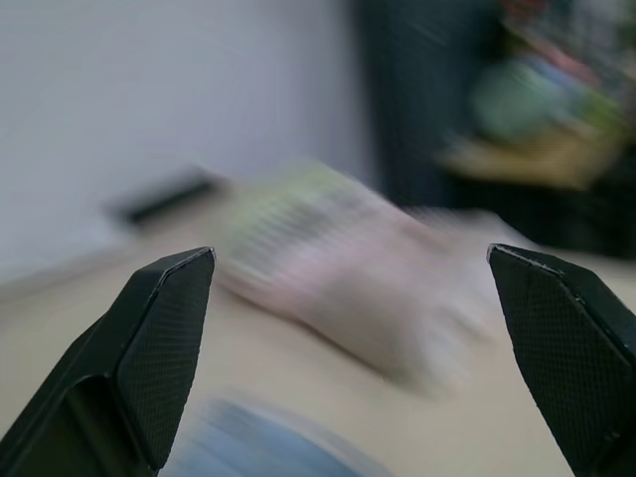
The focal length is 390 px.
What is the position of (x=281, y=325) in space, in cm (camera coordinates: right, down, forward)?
(-2.8, 7.2, 32.3)

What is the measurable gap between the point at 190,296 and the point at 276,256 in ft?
0.826

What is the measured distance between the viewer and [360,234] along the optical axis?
0.332 metres

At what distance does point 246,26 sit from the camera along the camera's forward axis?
786 millimetres

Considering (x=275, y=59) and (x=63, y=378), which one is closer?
(x=63, y=378)

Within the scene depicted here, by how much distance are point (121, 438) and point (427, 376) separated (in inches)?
8.42

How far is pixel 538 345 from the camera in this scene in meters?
0.080

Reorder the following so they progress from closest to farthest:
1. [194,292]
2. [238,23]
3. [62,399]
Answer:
[62,399]
[194,292]
[238,23]

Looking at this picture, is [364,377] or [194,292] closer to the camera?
[194,292]

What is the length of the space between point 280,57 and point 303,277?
0.662 metres

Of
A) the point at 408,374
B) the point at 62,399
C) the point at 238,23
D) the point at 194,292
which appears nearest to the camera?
the point at 62,399

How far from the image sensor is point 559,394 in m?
0.073

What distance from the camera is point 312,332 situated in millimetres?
307

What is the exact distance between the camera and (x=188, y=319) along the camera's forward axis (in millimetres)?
83

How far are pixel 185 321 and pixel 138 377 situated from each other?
0.020 meters

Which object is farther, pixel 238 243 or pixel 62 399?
pixel 238 243

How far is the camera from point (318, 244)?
331 millimetres

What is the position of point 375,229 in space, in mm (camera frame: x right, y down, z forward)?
(51, -8, 336)

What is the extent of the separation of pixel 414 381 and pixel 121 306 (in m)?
0.213

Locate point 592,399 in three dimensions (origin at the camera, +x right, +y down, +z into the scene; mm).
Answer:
(45, 27, 64)

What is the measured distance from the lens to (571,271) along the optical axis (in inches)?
2.97

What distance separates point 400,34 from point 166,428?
931 millimetres

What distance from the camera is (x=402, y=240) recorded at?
314 mm
